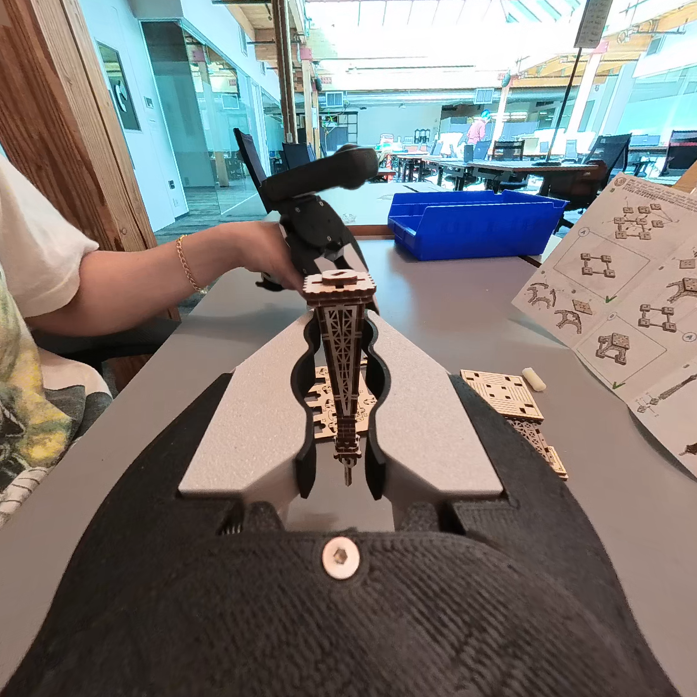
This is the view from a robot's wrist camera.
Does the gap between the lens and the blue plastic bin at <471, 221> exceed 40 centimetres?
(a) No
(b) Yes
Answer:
(b)
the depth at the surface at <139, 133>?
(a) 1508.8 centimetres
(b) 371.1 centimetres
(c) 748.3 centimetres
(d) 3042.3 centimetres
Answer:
(b)
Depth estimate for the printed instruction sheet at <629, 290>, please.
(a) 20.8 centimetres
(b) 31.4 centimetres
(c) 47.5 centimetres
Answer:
(b)
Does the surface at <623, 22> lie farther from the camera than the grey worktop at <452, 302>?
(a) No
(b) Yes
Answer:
(b)
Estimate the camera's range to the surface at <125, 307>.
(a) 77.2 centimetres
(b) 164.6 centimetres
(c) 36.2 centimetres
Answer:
(c)
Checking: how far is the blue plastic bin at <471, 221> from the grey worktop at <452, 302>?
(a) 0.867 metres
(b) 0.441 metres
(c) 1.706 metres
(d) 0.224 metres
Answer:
(d)
